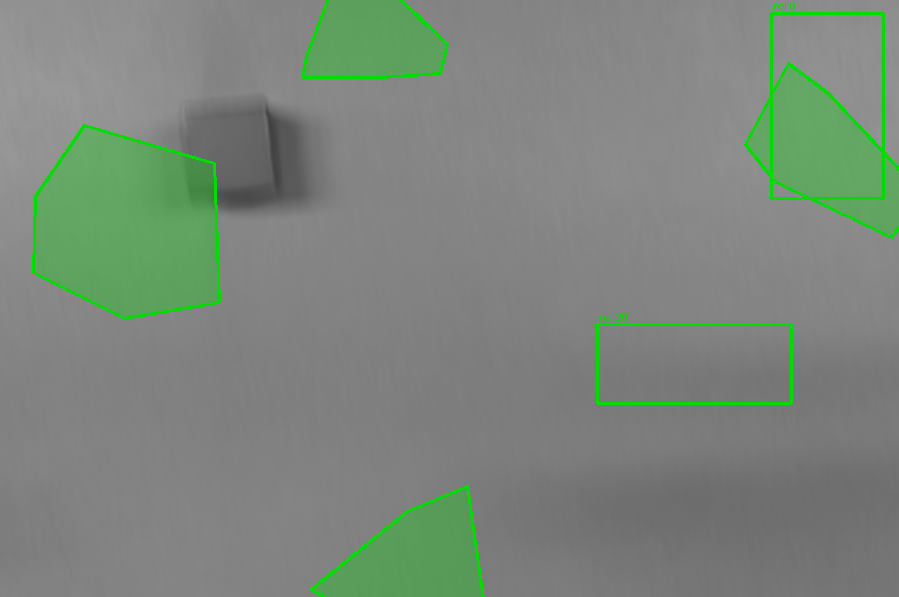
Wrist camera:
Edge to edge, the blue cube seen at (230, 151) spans 0.054 meters.
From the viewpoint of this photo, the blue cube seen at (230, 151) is 0.490 meters away.
